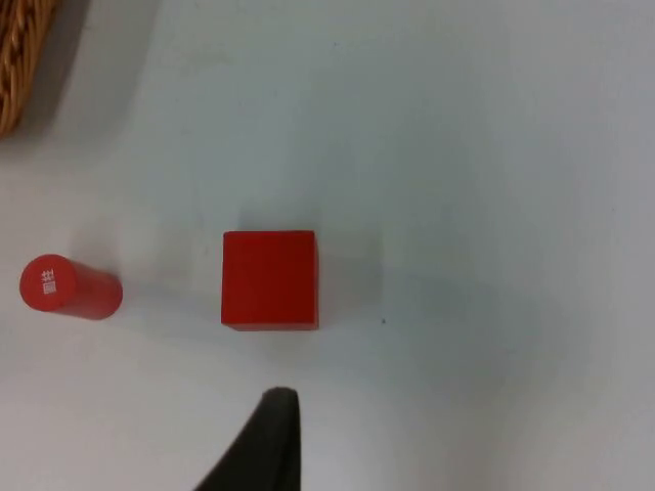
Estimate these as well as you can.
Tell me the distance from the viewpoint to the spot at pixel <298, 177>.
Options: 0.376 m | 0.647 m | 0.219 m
0.376 m
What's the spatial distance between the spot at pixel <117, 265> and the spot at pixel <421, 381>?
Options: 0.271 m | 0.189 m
0.189 m
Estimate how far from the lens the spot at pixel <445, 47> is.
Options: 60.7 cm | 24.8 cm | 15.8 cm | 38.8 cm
38.8 cm
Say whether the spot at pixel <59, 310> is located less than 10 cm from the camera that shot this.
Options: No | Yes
No
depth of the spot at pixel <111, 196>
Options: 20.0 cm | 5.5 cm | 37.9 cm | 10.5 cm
37.9 cm
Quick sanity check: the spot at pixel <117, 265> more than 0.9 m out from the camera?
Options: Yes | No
No
